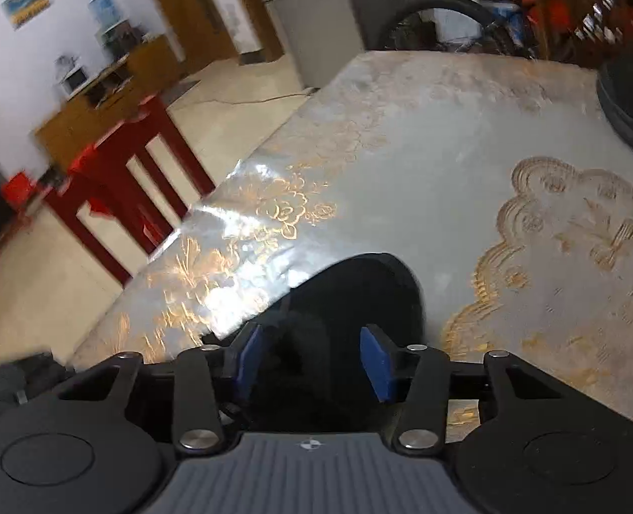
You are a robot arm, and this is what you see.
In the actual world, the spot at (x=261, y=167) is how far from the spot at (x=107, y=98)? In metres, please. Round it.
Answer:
3.4
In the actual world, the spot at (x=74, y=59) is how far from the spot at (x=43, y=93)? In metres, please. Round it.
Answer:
0.5
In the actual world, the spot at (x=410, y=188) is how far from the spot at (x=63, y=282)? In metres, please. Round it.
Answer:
2.1
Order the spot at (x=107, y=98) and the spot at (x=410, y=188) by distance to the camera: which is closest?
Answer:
spot at (x=410, y=188)
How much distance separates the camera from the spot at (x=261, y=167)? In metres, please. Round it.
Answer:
0.5
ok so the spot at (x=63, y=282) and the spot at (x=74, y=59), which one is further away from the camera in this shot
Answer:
spot at (x=74, y=59)
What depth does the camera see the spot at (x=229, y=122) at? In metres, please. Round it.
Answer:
2.4
